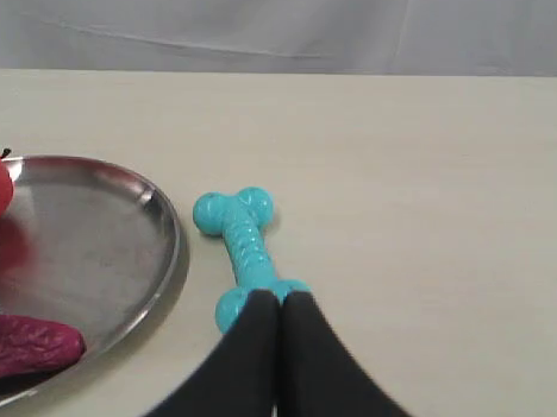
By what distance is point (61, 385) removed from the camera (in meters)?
0.323

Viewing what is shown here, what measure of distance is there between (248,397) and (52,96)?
62.2 centimetres

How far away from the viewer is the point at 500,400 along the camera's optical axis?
1.034 feet

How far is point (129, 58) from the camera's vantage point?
41.61 inches

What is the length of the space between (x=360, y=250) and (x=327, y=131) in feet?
0.584

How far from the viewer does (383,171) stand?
0.500 meters

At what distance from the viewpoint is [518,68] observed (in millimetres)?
1011

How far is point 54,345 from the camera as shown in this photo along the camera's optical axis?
31.7 centimetres

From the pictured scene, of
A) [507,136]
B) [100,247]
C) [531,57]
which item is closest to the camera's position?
[100,247]

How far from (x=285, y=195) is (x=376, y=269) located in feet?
0.352

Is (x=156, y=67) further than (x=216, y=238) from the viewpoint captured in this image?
Yes

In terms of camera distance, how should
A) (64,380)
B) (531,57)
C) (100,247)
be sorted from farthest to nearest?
(531,57)
(100,247)
(64,380)

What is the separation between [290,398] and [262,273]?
0.865ft

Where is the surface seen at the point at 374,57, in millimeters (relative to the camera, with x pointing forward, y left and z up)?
(1042, -171, 270)

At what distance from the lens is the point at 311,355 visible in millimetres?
91

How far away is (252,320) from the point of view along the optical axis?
102mm

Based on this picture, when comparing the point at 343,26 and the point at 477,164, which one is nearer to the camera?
the point at 477,164

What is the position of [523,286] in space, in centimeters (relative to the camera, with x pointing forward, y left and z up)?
(38.5, -15.7, -5.0)

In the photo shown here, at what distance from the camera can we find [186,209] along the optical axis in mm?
457

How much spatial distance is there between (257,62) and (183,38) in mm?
138

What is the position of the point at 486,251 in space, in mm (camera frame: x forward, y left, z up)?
(414, -144, -30)

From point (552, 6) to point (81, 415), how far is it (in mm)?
928

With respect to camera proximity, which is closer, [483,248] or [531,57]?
[483,248]
